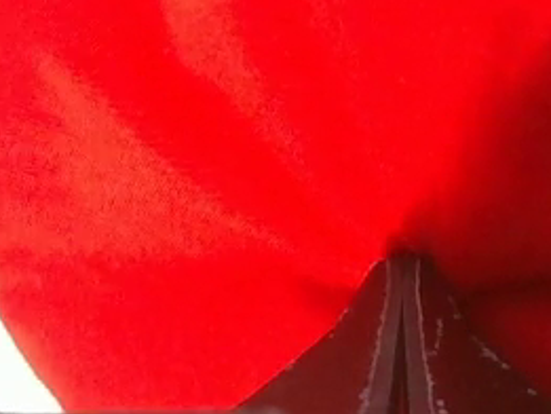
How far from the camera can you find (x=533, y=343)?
13.3 cm

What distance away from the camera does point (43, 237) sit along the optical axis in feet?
0.570

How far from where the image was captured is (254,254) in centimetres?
16.1

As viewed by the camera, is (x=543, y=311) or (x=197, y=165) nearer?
(x=543, y=311)

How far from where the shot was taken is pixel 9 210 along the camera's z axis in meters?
0.174

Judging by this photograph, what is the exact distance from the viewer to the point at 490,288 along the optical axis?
0.446ft

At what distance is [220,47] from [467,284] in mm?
60

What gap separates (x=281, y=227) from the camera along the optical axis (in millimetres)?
156

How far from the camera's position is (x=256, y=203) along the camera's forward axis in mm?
157

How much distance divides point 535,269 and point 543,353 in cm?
1.5

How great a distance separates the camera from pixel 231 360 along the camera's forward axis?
166 millimetres

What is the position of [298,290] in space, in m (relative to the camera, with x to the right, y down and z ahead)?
(0.005, 0.015, 0.158)

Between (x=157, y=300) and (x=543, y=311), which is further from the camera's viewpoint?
(x=157, y=300)

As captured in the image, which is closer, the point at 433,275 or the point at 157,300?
the point at 433,275

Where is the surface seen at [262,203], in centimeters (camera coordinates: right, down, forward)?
(-0.2, -0.1, 15.6)

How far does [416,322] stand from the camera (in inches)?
4.30

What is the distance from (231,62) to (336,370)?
7.3 cm

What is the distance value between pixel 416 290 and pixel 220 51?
2.25 inches

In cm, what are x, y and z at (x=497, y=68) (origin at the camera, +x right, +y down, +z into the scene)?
(3.4, -2.1, 12.2)

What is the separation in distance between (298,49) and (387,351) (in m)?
0.061
